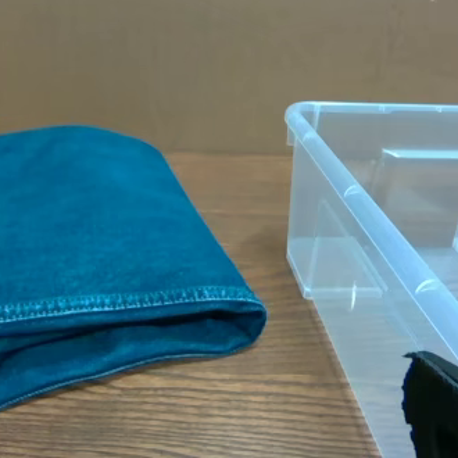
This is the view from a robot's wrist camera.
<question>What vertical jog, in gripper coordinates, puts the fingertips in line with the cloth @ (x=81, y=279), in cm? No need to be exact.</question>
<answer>down 9 cm</answer>
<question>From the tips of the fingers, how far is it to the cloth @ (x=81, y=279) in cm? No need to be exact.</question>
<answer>roughly 20 cm</answer>
